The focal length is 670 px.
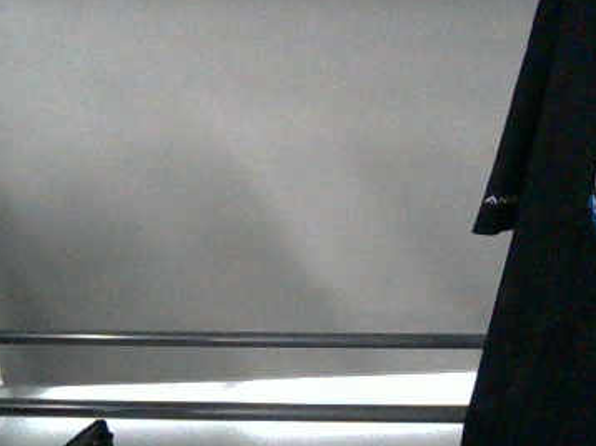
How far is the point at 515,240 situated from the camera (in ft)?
2.348

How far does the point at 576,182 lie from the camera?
640mm

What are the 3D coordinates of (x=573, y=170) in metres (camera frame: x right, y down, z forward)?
(0.267, -0.050, 0.638)

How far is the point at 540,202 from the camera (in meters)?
0.678

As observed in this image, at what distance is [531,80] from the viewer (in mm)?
645

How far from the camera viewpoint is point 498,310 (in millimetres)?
756

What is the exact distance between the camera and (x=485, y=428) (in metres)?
0.813

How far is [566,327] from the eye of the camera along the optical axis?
689mm

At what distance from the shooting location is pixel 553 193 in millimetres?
663

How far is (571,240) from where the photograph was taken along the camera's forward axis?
0.659 m
